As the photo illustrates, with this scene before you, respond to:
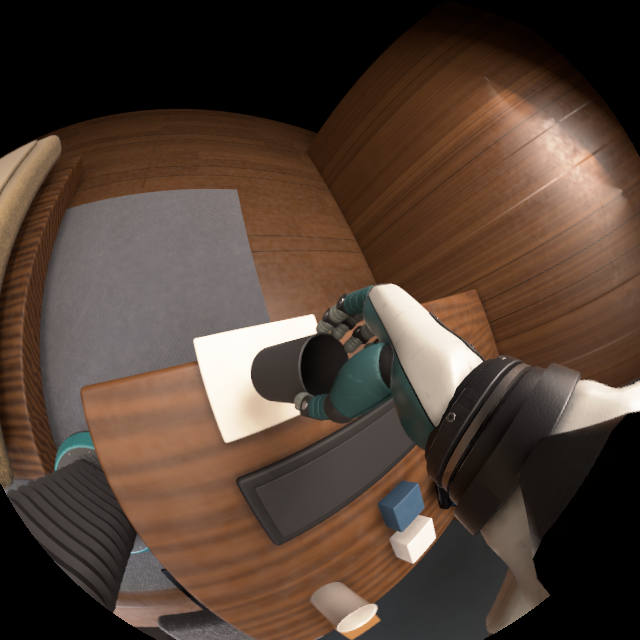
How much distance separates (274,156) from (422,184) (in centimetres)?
154.9

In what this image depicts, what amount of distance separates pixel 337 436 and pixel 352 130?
2.443 meters

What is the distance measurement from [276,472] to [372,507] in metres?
0.247

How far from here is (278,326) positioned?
357 mm

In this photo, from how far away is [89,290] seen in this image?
658 millimetres

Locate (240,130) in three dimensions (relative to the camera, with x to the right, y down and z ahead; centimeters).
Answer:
(-93.8, -223.5, 173.6)

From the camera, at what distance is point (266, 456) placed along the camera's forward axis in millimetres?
279

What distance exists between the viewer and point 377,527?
30.6 centimetres

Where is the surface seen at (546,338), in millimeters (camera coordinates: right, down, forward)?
(1338, 109, 770)

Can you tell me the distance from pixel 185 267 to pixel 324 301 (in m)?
0.900

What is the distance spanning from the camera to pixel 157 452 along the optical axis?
0.200m

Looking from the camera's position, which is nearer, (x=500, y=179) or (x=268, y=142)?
(x=500, y=179)

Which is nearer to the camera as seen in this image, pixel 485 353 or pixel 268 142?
pixel 485 353

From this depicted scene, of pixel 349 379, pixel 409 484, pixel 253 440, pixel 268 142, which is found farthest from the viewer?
pixel 268 142

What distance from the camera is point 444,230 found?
1223mm

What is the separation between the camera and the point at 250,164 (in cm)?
158.3

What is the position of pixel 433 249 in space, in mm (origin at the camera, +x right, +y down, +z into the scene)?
(800, -497, 1328)

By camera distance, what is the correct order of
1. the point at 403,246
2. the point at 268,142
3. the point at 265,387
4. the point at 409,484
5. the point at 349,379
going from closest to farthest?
the point at 349,379, the point at 265,387, the point at 409,484, the point at 403,246, the point at 268,142

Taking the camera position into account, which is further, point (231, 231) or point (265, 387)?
point (231, 231)

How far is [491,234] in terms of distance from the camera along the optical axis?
3.167 ft

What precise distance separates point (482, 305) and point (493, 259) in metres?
0.305

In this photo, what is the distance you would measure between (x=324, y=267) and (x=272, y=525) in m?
1.515

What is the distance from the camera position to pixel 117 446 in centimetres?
16.8
